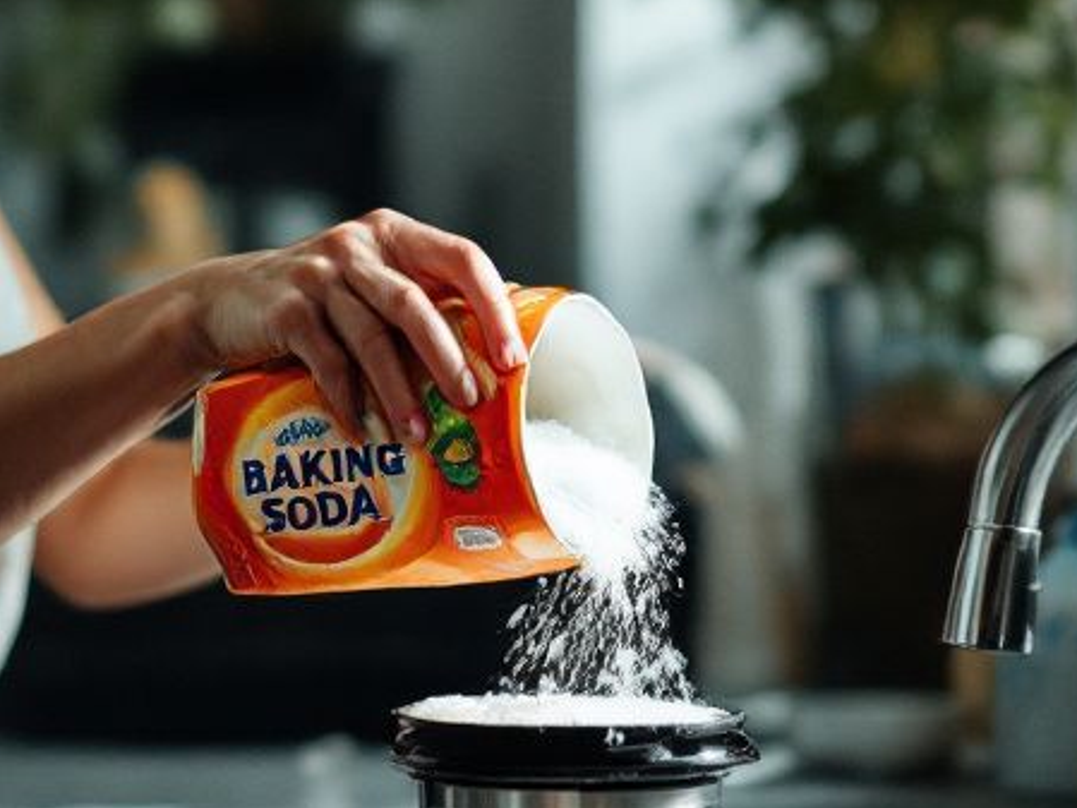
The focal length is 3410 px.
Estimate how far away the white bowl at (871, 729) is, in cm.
207.4
